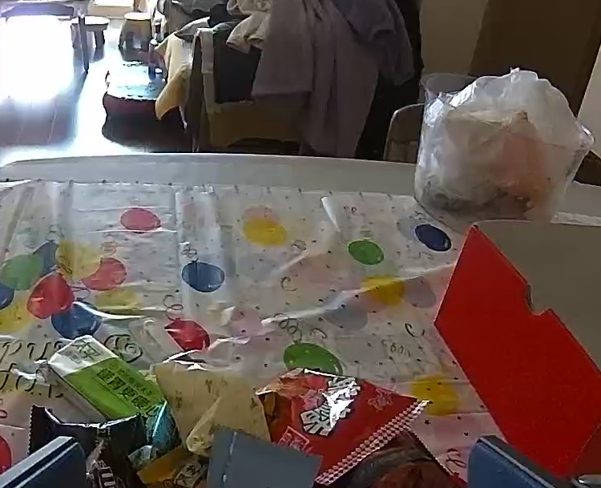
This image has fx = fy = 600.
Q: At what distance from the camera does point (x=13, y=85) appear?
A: Approximately 316.2 centimeters
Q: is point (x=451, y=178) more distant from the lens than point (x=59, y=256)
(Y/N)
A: Y
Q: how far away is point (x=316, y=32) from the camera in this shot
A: Approximately 201.0 centimeters
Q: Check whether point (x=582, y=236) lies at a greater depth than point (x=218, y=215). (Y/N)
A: N
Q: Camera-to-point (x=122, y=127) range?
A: Approximately 269.4 centimeters
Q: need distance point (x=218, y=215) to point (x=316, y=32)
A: Approximately 154.5 centimeters
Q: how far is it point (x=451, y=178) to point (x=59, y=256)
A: Approximately 45.4 centimeters
